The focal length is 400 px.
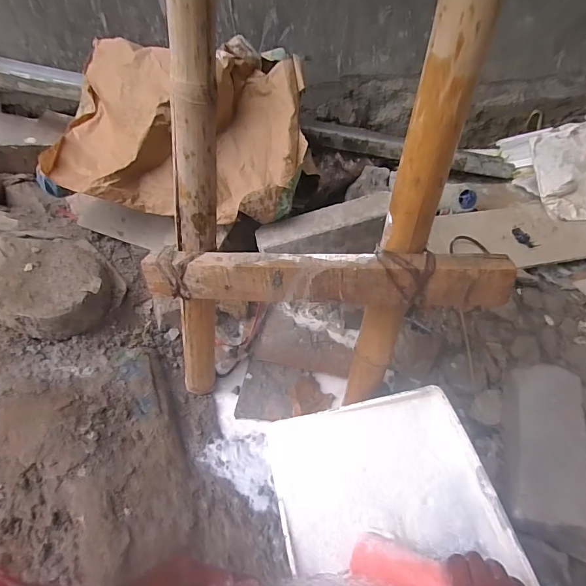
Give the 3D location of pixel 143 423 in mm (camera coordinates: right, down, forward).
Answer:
(-250, 218, 666)

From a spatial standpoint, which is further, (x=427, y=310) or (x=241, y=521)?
(x=427, y=310)

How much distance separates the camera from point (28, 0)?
925 mm

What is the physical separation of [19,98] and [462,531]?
1425 mm

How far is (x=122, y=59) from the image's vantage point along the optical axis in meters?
0.82

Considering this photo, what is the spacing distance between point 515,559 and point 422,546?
11.0 cm

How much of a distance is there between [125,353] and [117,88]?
523mm

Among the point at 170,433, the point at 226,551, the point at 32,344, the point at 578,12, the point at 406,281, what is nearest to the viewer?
the point at 406,281

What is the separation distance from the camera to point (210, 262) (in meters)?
0.53

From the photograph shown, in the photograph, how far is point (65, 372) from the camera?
2.375 ft

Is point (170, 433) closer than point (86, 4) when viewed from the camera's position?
Yes

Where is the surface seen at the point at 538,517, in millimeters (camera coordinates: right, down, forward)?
(318, 290, 523)

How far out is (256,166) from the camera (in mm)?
839

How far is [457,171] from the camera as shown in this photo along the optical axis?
44.76 inches

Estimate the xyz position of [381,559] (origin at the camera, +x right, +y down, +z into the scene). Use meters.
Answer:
(0.107, 0.324, 0.485)

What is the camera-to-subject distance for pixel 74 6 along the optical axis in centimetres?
92.5

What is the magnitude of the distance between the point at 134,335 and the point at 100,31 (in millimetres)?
729

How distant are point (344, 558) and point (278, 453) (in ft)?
0.52

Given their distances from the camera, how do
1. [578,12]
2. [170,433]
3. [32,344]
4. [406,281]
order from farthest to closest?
[578,12] → [32,344] → [170,433] → [406,281]

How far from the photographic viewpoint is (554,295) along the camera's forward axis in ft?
2.72

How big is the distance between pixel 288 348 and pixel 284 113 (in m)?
0.49

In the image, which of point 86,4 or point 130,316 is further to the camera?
point 86,4

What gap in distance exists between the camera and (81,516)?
0.56 metres
